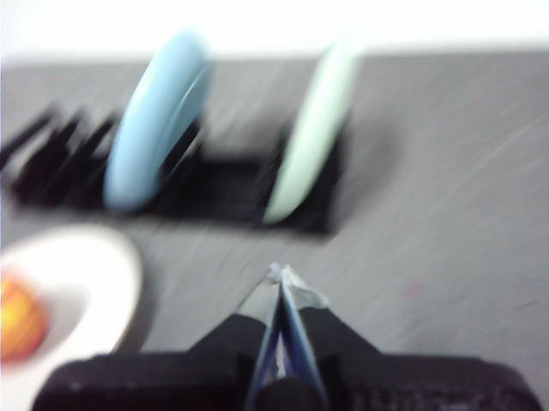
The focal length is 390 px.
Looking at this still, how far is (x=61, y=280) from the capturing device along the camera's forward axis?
38.8 cm

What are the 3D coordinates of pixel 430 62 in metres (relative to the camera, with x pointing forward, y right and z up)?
(0.650, 0.249, 0.239)

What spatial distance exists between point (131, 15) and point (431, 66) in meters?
0.600

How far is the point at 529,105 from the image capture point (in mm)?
528

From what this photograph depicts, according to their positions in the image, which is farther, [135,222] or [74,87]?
[74,87]

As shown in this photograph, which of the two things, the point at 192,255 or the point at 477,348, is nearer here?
the point at 477,348

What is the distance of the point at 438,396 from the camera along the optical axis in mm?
54

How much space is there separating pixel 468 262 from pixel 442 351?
9.5 cm

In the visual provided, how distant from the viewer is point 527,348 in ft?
0.963

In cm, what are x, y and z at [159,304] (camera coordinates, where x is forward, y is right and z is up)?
(36.3, -11.4, -9.4)

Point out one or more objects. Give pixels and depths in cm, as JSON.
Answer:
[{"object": "apple", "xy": [20, 319], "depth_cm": 30.4}, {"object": "rack", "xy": [214, 188], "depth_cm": 47.1}, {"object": "plate", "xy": [86, 274], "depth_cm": 38.7}]

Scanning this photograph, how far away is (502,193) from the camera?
0.413 m

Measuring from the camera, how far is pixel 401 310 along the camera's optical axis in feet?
1.079

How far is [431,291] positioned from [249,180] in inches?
9.59

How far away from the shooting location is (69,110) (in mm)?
683

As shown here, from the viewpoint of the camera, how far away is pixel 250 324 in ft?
0.299

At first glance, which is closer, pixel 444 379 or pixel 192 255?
pixel 444 379

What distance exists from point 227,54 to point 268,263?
534 mm
